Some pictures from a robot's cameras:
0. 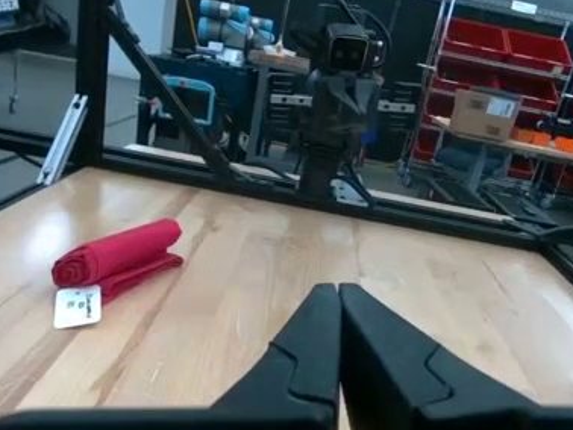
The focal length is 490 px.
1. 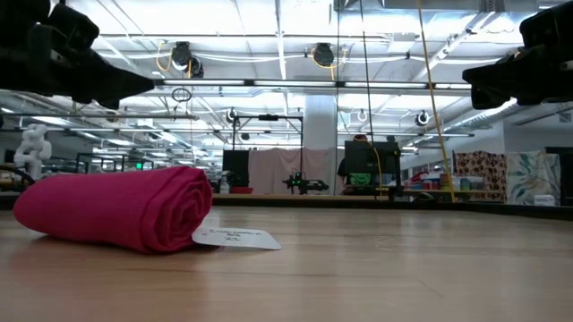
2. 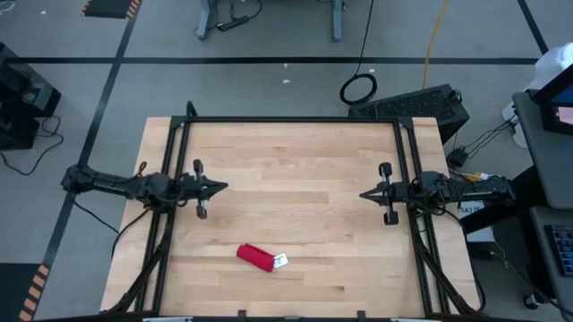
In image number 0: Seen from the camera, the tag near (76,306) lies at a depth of 14.8in.
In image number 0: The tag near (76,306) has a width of 1.3in.
